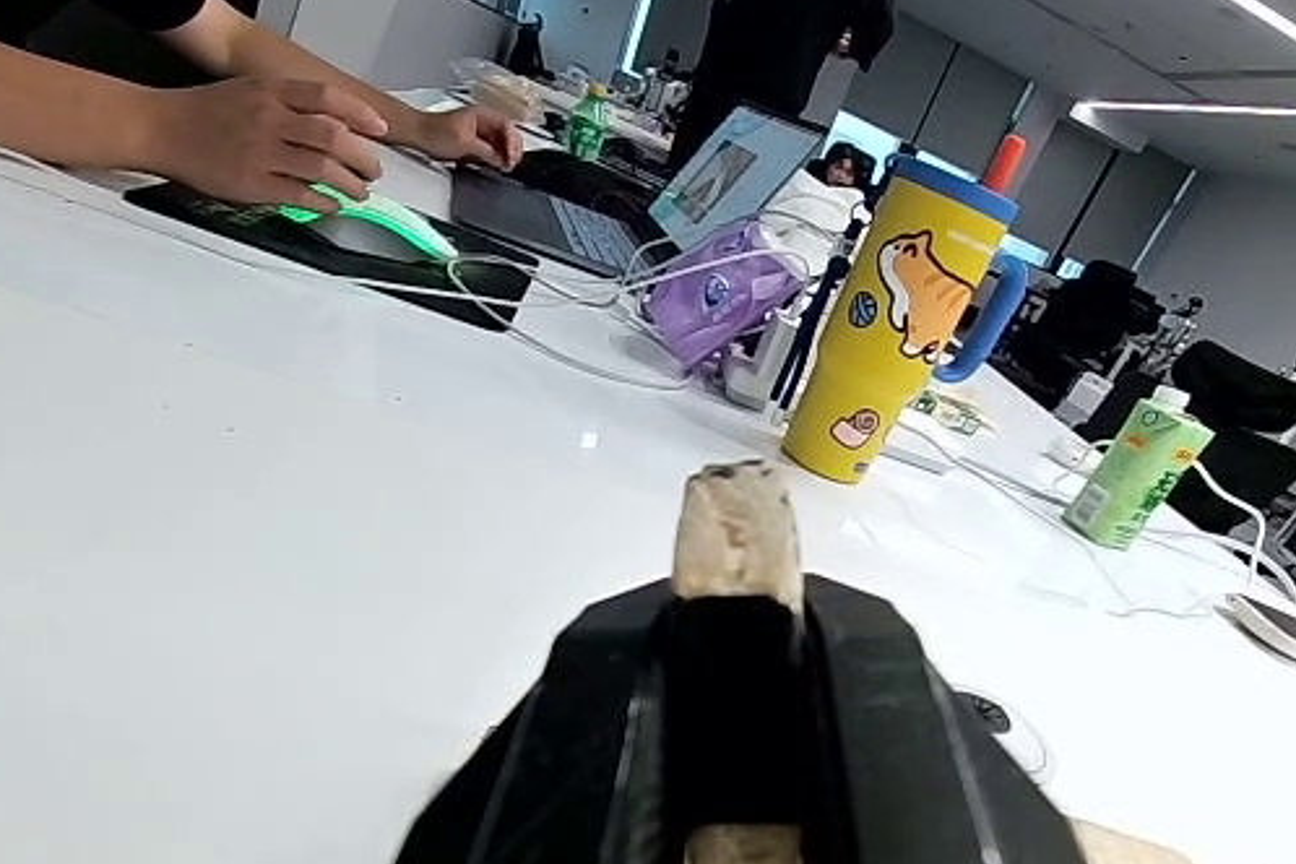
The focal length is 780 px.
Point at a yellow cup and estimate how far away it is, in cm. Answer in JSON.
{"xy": [935, 235], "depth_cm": 48.8}
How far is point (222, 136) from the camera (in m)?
0.496
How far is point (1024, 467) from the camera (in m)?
0.845
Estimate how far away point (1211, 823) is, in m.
0.355
